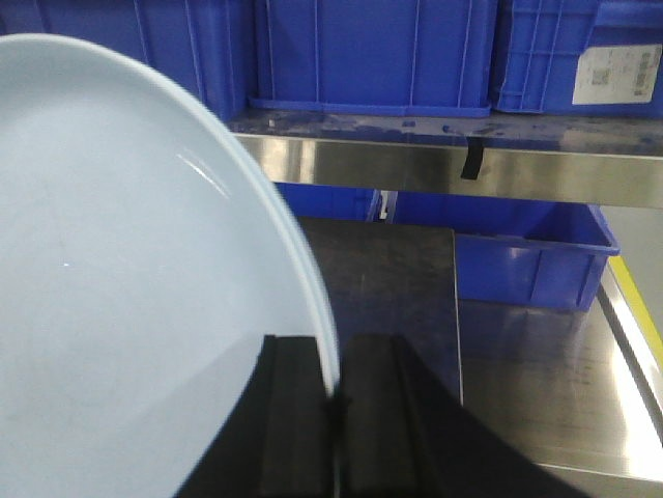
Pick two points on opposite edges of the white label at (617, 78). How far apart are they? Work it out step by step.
True size ≈ 7.6 cm
Opposite edges: (616, 46), (618, 104)
Size in pixels = √((618 − 616)² + (104 − 46)²) = 58 px
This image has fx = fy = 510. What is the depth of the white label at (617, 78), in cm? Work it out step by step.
Distance from the camera = focal length × true size ÷ size in pixels = 510 × 7.6 ÷ 58 = 66.8 cm
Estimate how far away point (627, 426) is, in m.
0.865
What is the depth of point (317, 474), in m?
0.073
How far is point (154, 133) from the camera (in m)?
0.141
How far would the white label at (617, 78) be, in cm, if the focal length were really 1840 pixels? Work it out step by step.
Distance from the camera = focal length × true size ÷ size in pixels = 1840 × 7.6 ÷ 58 = 241.1 cm
